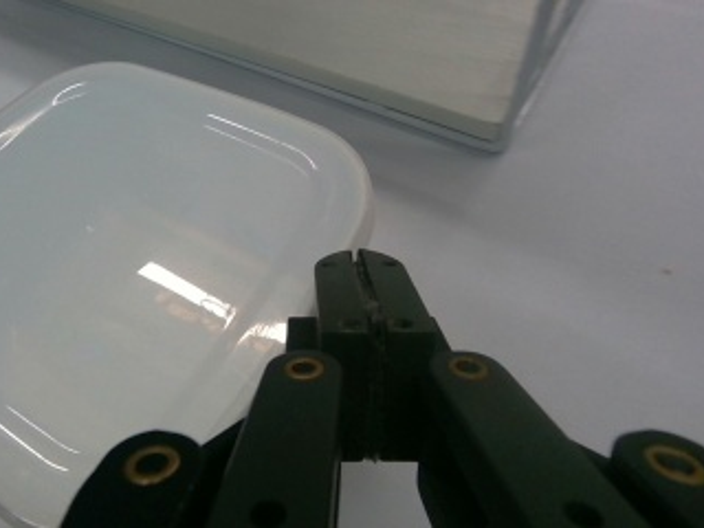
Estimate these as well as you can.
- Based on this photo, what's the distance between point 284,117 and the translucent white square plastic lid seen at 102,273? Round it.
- 0.10 m
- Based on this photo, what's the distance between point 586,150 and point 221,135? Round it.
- 0.16 m
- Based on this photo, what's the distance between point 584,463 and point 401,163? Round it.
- 0.17 m
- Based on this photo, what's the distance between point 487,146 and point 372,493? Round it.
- 0.14 m
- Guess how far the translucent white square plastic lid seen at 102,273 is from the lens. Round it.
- 0.19 m
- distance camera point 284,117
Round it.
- 0.22 m
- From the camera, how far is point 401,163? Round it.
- 0.21 m
